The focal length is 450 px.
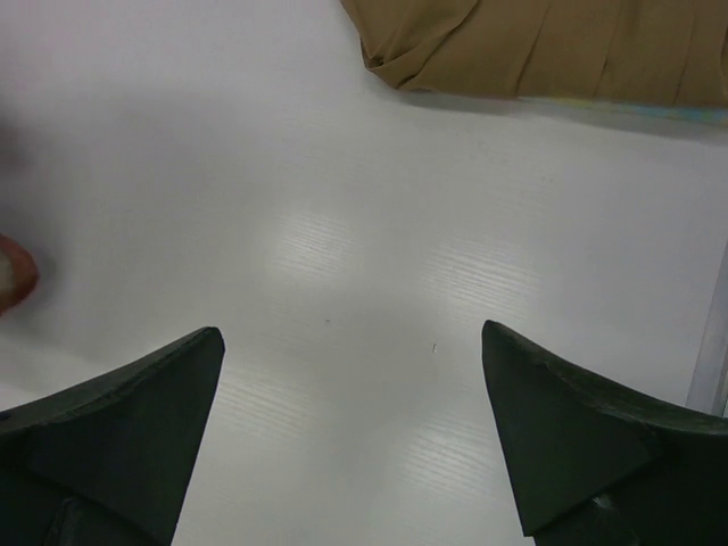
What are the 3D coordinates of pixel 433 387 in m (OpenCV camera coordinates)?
(0.054, 0.089, 0.361)

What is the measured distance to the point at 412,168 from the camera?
1.223ft

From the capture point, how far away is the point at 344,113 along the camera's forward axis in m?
0.384

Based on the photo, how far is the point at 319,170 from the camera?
1.259ft

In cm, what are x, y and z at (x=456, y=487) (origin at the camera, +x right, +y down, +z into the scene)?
(7.2, 16.7, 35.4)

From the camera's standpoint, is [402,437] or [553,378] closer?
[553,378]

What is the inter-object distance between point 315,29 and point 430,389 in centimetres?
32.4

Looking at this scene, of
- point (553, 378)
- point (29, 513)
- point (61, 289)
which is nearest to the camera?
point (29, 513)

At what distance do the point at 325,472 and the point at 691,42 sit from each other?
1.321 ft

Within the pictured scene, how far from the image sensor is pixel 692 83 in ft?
0.960

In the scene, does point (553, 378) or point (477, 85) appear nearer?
point (553, 378)

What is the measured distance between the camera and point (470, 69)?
1.066 ft

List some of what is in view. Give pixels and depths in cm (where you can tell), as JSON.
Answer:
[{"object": "tan skirt", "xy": [545, 46], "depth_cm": 30.8}, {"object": "thin pastel strip", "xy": [637, 108]}]

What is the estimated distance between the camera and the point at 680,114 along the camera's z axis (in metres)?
0.338

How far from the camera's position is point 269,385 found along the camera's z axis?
14.95 inches

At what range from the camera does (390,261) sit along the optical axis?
1.217ft

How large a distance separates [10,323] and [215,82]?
0.973 feet

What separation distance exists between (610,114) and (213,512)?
463 millimetres
